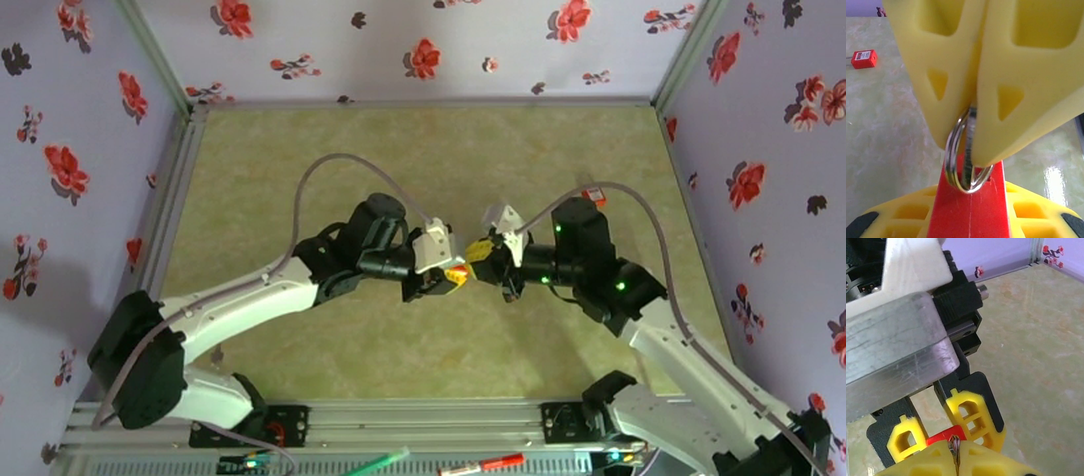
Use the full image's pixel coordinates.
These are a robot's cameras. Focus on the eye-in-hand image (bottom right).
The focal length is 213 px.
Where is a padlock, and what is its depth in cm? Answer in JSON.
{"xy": [940, 435], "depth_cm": 11.4}
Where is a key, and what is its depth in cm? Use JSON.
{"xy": [954, 444], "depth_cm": 8.6}
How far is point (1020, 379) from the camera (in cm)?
41.5
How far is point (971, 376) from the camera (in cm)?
12.0
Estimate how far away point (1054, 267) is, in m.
0.739
